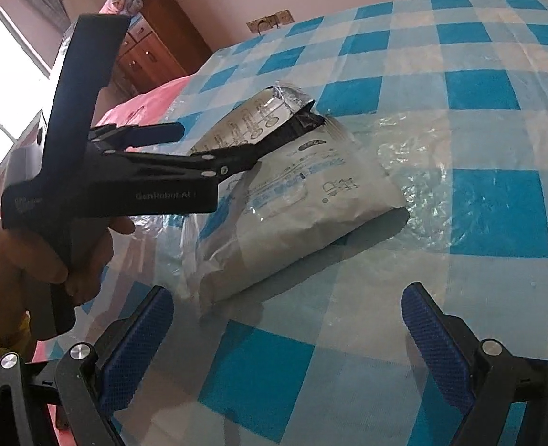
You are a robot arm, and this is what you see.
Input: Report the depth value at the spot at pixel 92,45.
Output: 9.8 cm
Input: Can you measure the spot at pixel 476,190 to the white pouch at 288,205?
Output: 10.7 cm
Input: how far away is the white pouch at 288,205 from the camera in this shot
Output: 16.3 cm
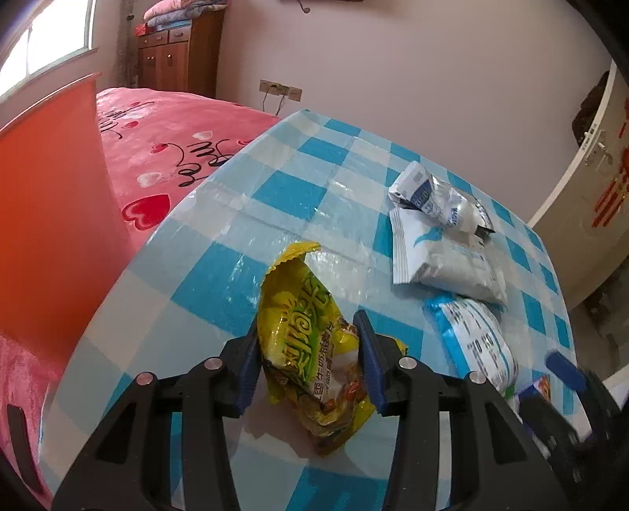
Input: Report the depth value at the yellow snack wrapper at 311,346.
Output: 9.4 cm
Input: Can you measure the spot at pixel 163,365 to the yellow snack wrapper at 311,346?
Output: 8.7 cm
Input: how far away is the spot at pixel 418,306 from the camera in this shot
Output: 17.2 cm
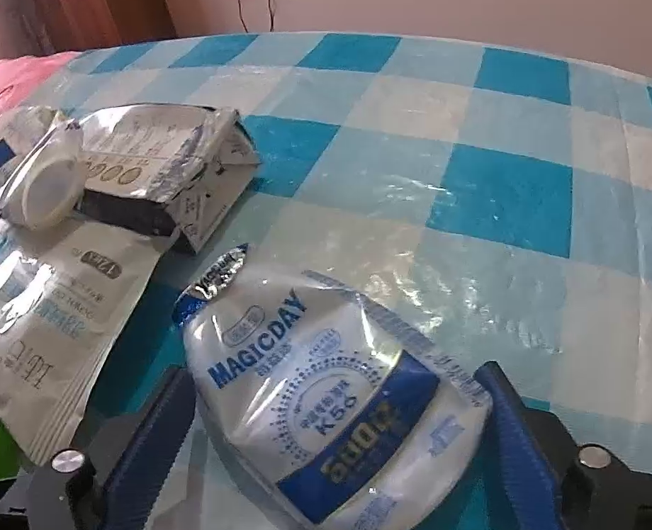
Input: Report the depth value at the spot at pixel 289,197.
Output: 18.2 cm
Input: Can you measure the spot at pixel 418,135 to the blue-checked table at 548,185?
Output: 6.5 cm
Input: how far away is the blue-checked table at 548,185 from the camera in this shot
Output: 16.6 cm
